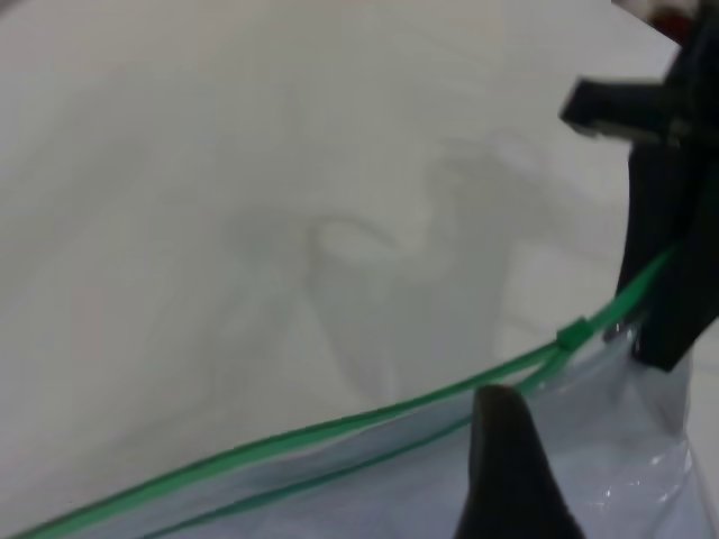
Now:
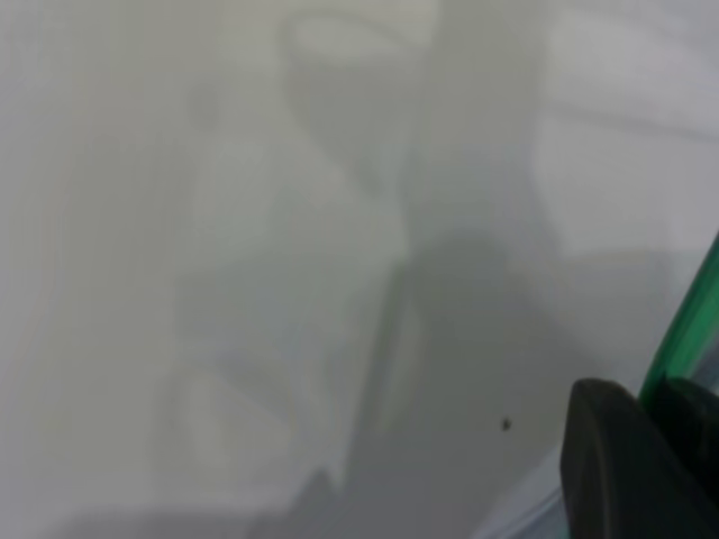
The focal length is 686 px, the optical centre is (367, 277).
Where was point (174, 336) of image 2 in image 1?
[161, 351]
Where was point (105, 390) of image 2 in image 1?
[100, 377]
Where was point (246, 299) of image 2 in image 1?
[221, 337]
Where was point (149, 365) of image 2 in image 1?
[137, 367]
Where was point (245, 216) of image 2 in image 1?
[235, 279]
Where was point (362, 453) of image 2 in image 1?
[280, 469]
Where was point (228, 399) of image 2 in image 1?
[189, 405]
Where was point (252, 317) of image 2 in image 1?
[222, 351]
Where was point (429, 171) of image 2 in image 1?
[381, 278]
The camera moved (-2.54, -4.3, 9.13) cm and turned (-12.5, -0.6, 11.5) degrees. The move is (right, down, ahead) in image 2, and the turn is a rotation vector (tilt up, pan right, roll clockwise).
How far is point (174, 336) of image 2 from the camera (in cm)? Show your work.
In image 1: (161, 351)
Lens distortion: small
With the camera's turn undone = (161, 351) rotated by (12.5, 0.6, -11.5) degrees = (174, 240)
Parallax in y = 240 − 336 = -96 px
Pixels from centre = 240 − 277 = -37 px
Depth = (focal length × move down − pixels from centre × move ahead) / parallax = (686 × (-4.3) − (-37) × 9.13) / (-96) = (-2949.8 − (-337.81)) / (-96) = -2611.99 / (-96) = 27.2 cm
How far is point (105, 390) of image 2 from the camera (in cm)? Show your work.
In image 1: (100, 377)
Lens distortion: small
With the camera's turn undone = (100, 377) rotated by (12.5, 0.6, -11.5) degrees = (122, 277)
Parallax in y = 277 − 390 = -113 px
Pixels from centre = 277 − 277 = 0 px
Depth = (focal length × move down − pixels from centre × move ahead) / parallax = (686 × (-4.3) − 0 × 9.13) / (-113) = (-2949.8 − 0) / (-113) = -2949.8 / (-113) = 26.1 cm
